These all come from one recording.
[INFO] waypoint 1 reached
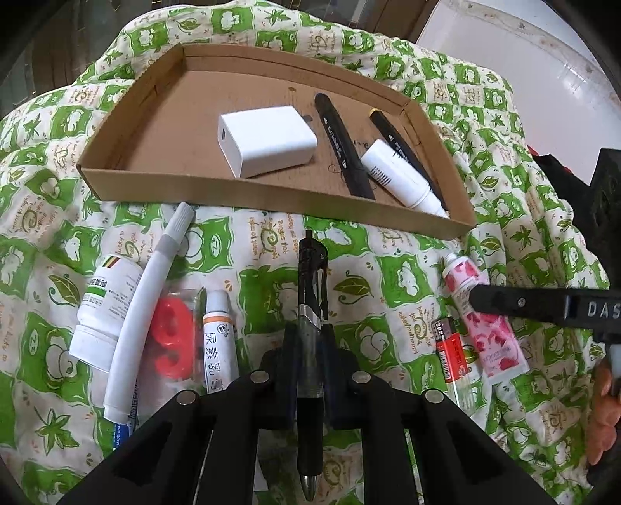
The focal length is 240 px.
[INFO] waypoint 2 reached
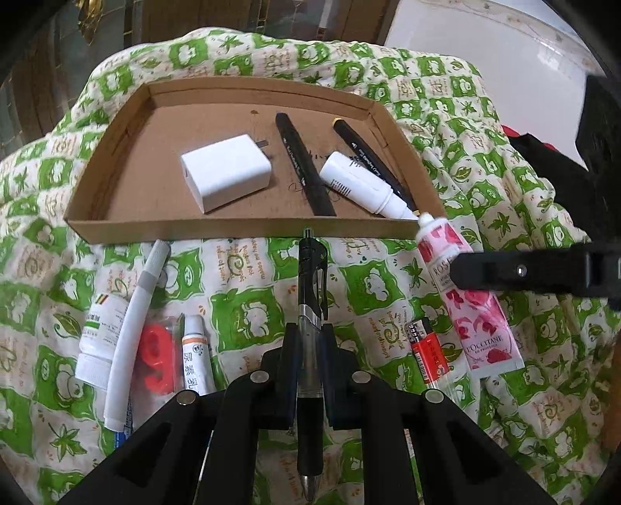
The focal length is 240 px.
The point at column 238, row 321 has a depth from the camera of 0.142 meters.
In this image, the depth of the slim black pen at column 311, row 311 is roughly 0.112 meters.
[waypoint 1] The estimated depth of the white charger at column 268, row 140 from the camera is 0.134 meters.
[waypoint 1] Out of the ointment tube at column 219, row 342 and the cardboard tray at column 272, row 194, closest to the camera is the ointment tube.
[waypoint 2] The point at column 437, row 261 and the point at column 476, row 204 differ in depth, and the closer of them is the point at column 437, row 261.
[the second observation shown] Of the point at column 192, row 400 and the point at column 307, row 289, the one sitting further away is the point at column 307, row 289.
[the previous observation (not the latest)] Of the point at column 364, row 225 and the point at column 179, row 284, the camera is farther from the point at column 364, row 225.
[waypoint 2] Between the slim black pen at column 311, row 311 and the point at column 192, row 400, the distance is 0.067 meters.
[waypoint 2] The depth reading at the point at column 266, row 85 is 0.222 meters.
